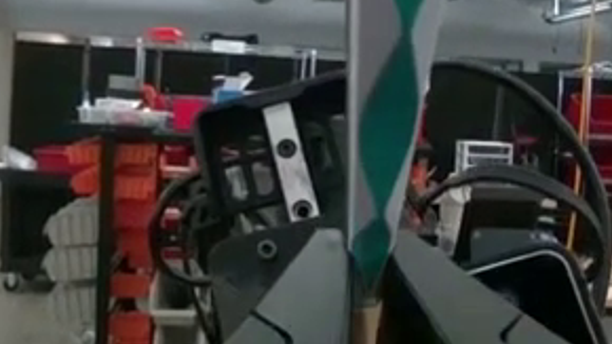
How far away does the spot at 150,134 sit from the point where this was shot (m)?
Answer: 2.397
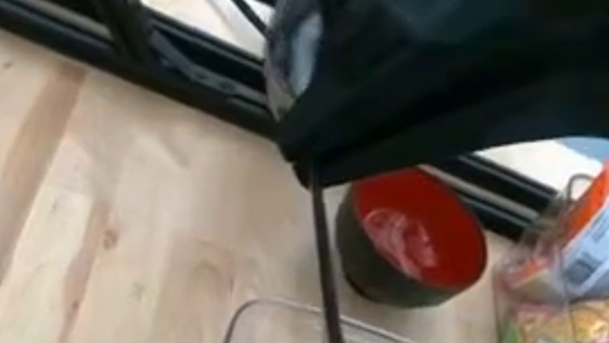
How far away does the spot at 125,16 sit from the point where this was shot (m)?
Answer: 0.539
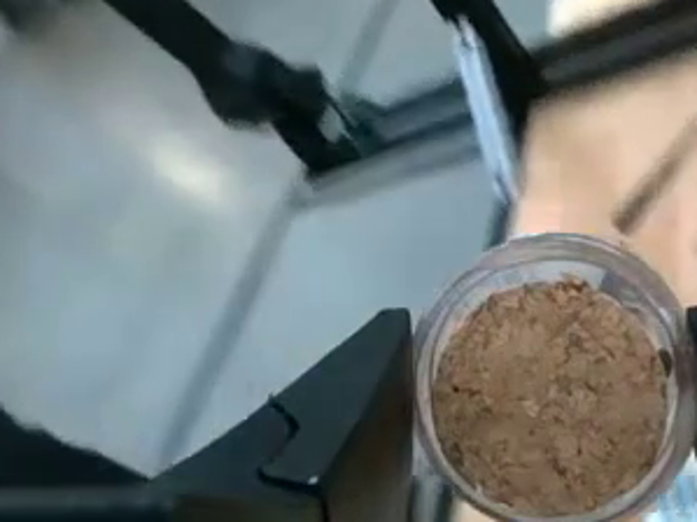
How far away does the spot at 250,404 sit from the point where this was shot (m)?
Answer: 2.106
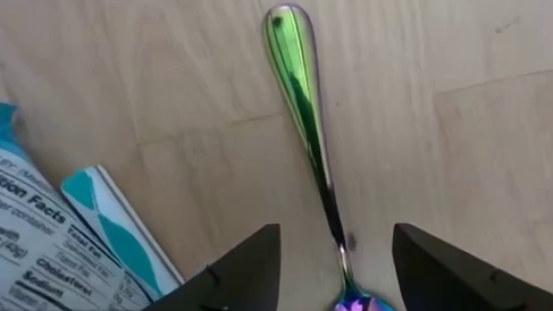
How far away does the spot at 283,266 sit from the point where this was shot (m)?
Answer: 0.120
